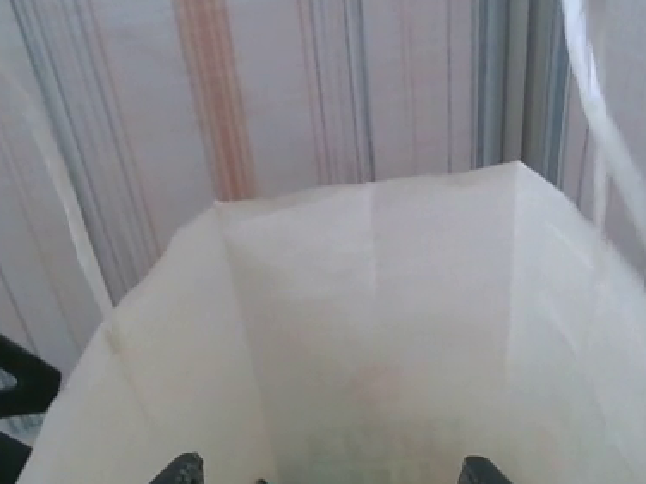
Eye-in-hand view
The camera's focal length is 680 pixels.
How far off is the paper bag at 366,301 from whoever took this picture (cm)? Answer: About 25.9 centimetres from the camera.
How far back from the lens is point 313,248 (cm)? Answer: The camera is 25.3 centimetres from point 313,248.
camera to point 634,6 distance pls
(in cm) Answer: Somewhere near 45.7 centimetres.
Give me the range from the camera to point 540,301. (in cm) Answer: I'd say 24.8 centimetres.
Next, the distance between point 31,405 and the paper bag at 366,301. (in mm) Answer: Roughly 128 millimetres in a straight line.
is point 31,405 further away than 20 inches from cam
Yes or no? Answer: No.
